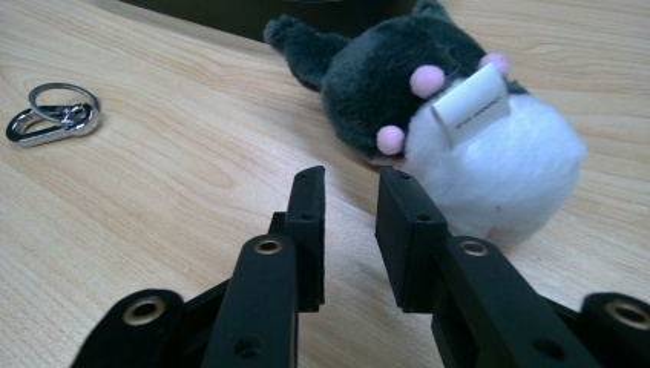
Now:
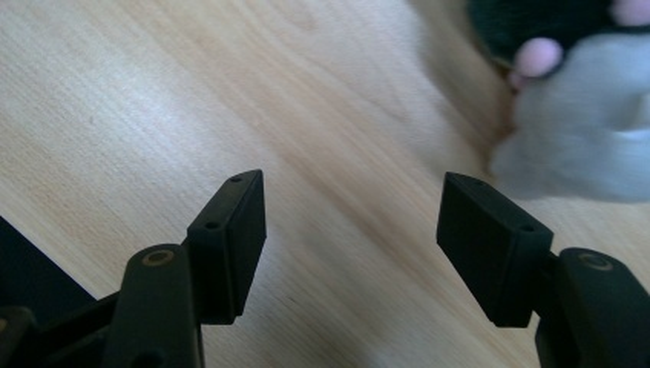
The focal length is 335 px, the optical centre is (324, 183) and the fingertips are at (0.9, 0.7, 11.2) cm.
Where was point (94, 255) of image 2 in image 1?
out of view
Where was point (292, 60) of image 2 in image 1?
[217, 211]
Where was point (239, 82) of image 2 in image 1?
[172, 239]
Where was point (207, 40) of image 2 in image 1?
[145, 214]
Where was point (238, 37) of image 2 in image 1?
[171, 206]
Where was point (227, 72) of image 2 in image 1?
[161, 234]
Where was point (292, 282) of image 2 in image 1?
out of view
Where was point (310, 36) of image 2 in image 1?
[231, 191]
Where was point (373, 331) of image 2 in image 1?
out of view
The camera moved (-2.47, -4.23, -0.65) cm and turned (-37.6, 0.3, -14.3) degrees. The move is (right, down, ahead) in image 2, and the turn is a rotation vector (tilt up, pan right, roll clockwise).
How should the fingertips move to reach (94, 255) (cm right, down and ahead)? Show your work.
In image 1: out of view, so can't triangulate
Depth by eye ≈ 12.9 cm
Right of the camera = (x - centre x) * depth / focal length = (94 - 324) * 12.9 / 335 = -8.9 cm
Down from the camera = (y - centre y) * depth / focal length = (255 - 183) * 12.9 / 335 = 2.8 cm
From the fingertips = (right, down, depth) - fingertips = (-8.9, 2.8, 12.9) - (0.9, 0.7, 11.2) = (-9.8, 2.1, 1.7) cm
Would closing now pinch that exact spot? no
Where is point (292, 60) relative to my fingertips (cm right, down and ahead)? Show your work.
In image 1: (217, 211)
Lens distortion: small
Without the rotation = (217, 211) rotated by (37.6, -0.3, 14.3) degrees = (219, -68)
Shift in y = -68 - 60 = -128 px
Pixels from centre = -68 - 183 = -251 px
Depth = (focal length * move down - pixels from centre * move ahead) / shift = (335 * (-4.23) - (-251) * (-0.65)) / (-128) = (-1417.05 - 163.15) / (-128) = -1580.2 / (-128) = 12.3 cm
Right of the camera = (x - centre x) * depth / focal length = (292 - 324) * 12.3 / 335 = -1.2 cm
Down from the camera = (y - centre y) * depth / focal length = (60 - 183) * 12.3 / 335 = -4.5 cm
From the fingertips = (right, down, depth) - fingertips = (-1.2, -4.5, 12.3) - (0.9, 0.7, 11.2) = (-2.1, -5.2, 1.1) cm
Would closing now pinch that exact spot? no
